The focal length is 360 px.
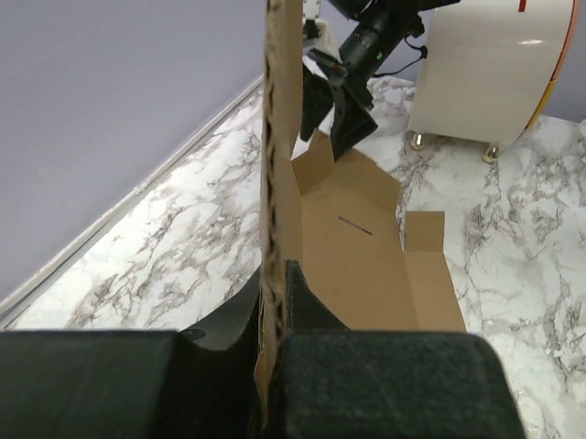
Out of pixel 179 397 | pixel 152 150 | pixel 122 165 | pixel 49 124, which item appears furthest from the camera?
pixel 152 150

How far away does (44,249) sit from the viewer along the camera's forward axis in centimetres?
52.3

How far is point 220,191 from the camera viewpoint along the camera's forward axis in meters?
0.61

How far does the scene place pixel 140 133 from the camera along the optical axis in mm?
599

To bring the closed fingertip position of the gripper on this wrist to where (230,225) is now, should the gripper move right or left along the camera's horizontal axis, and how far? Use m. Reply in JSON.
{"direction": "left", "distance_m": 0.096}

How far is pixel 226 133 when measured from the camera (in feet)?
2.30

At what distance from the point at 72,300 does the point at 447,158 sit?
63.5cm

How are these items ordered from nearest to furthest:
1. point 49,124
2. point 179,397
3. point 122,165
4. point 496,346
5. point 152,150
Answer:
point 179,397 < point 496,346 < point 49,124 < point 122,165 < point 152,150

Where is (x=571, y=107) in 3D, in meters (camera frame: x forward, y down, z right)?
(0.706, -0.233, 0.548)

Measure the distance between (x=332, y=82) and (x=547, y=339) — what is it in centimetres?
40.5

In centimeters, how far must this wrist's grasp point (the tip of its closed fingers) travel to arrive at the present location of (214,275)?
37.8

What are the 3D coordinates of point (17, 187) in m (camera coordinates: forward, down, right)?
(0.461, -0.048, -0.362)

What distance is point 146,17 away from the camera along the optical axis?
528 millimetres

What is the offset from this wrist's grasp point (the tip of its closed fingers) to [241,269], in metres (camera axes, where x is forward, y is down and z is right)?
(0.363, 0.046, -0.071)

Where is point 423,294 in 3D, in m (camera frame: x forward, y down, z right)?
(0.475, 0.093, 0.169)

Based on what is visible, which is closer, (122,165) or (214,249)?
(214,249)

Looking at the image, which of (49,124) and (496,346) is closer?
(496,346)

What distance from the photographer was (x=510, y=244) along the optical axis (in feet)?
1.71

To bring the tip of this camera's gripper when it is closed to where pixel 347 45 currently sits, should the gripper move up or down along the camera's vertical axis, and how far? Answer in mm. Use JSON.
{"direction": "up", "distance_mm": 241}

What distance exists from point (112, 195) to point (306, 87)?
36.5cm

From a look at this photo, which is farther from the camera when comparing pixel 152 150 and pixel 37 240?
pixel 152 150

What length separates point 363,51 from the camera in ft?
1.43

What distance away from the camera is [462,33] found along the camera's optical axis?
479mm

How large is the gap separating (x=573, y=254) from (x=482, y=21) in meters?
0.35

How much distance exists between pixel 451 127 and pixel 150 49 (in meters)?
0.50

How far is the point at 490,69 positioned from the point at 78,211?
640 millimetres

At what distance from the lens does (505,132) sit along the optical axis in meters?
0.56
